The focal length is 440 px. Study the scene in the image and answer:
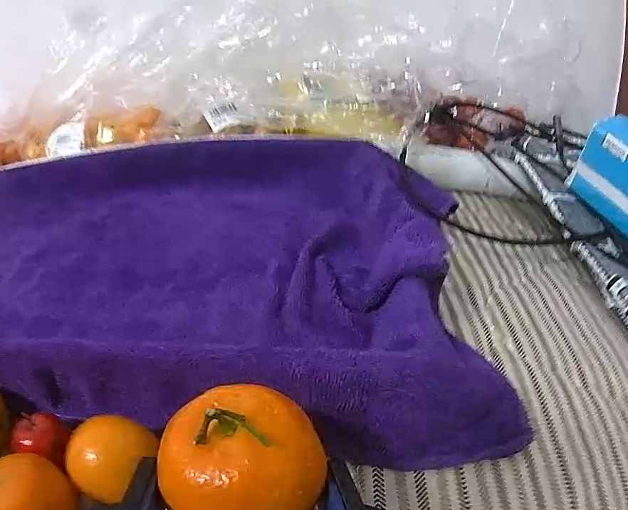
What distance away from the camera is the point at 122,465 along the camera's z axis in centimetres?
11.6

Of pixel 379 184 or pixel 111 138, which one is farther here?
pixel 111 138

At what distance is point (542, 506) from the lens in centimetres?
12.9

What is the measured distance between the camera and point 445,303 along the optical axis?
8.71 inches

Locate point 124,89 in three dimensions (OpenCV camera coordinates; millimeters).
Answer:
(-174, -173, 385)

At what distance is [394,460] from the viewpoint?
142 millimetres

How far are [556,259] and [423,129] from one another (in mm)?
129

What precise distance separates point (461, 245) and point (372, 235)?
0.077 meters

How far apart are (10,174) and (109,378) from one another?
0.268 metres

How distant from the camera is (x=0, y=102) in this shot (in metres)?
0.385

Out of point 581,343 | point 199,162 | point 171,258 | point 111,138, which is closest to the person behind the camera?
point 581,343

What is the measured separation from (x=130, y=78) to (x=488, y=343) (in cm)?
38.4

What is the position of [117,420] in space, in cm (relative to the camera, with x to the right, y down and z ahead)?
(-6.5, 5.4, 12.8)

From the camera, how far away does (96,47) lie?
370mm

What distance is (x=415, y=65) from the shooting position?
1.073ft

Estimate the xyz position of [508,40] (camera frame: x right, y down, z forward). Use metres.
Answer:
(0.200, -0.225, 0.376)

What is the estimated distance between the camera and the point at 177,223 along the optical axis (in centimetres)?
27.2

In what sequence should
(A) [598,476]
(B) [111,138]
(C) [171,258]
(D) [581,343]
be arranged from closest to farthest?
(A) [598,476] < (D) [581,343] < (C) [171,258] < (B) [111,138]

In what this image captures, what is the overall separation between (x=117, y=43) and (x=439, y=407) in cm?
42.3

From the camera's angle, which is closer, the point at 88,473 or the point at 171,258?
the point at 88,473

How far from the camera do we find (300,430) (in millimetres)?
101

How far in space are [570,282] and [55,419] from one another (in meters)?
0.287

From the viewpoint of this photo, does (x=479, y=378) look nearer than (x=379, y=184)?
Yes
